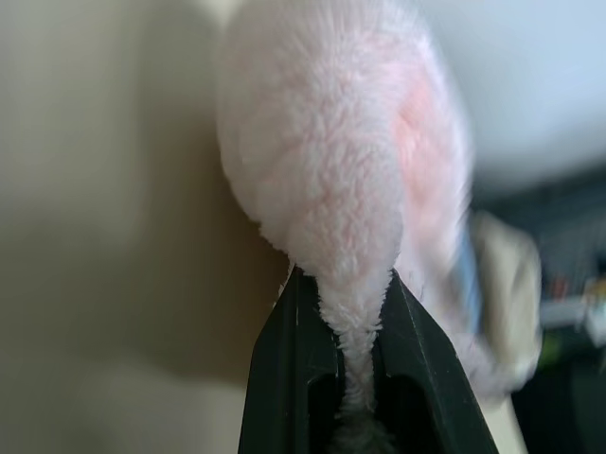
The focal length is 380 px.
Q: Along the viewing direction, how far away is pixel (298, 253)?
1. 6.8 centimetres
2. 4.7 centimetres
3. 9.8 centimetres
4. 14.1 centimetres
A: 1
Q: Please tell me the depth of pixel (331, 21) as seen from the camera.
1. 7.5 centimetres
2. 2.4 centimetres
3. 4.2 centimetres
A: 1
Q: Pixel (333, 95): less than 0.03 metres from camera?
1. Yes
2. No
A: 2
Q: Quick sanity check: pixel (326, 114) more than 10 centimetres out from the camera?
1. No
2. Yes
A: 1
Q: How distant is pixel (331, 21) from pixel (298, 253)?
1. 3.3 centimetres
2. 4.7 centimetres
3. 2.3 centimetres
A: 2
